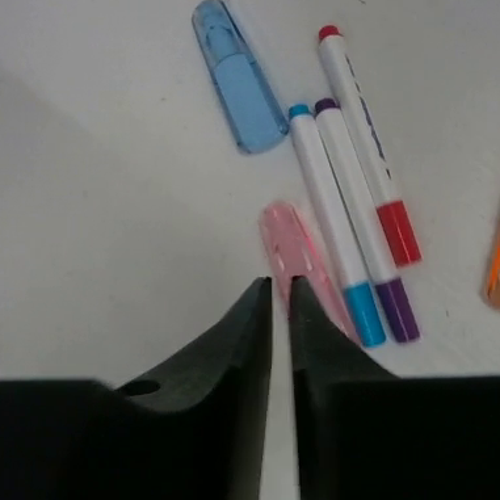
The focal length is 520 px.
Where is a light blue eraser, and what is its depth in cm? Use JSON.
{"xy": [259, 124], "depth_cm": 25.4}
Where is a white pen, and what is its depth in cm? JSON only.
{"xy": [340, 150], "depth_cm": 25.4}
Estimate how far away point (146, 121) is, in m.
0.28
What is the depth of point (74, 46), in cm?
29.3
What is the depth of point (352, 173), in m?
0.25
